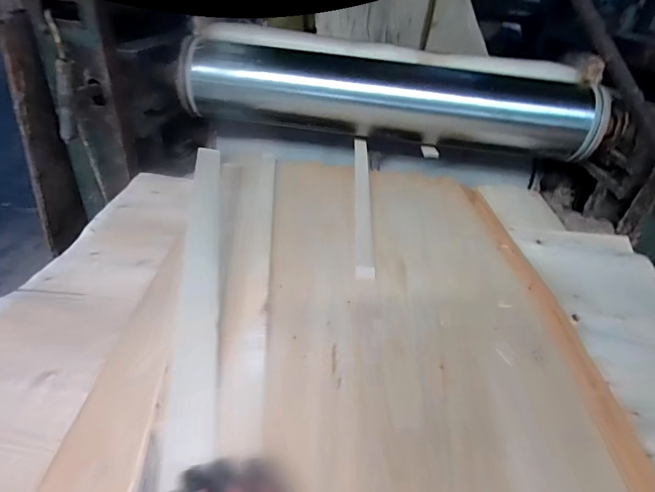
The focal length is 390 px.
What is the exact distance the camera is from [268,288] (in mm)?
626

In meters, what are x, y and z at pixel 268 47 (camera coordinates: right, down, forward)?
(-0.171, -0.574, 1.137)

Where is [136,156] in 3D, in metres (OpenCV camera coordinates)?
(-0.551, -0.257, 1.133)

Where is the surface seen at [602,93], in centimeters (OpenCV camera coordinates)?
(70.8, -39.1, 101.2)

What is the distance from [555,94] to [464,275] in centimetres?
70.6

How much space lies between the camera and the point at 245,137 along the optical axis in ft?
4.603

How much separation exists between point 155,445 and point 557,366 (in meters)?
0.525

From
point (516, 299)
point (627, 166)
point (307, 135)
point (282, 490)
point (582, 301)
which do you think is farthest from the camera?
point (307, 135)

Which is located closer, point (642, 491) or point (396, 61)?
point (642, 491)

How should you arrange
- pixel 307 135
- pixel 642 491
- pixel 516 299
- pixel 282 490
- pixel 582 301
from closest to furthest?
pixel 282 490
pixel 642 491
pixel 516 299
pixel 582 301
pixel 307 135

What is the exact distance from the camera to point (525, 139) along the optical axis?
1.123 meters

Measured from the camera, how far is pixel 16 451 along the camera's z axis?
47.8 centimetres

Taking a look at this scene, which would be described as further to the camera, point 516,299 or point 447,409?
point 516,299

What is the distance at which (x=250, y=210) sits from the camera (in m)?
0.792

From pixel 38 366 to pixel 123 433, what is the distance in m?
0.255

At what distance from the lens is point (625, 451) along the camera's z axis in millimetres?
478

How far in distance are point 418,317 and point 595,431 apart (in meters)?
0.253

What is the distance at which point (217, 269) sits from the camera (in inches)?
25.32

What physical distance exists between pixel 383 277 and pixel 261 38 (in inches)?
33.21

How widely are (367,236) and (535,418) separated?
16.65 inches

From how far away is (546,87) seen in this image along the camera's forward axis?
1072 millimetres

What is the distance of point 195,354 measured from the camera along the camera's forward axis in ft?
1.690

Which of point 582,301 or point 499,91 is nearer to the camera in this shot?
point 582,301
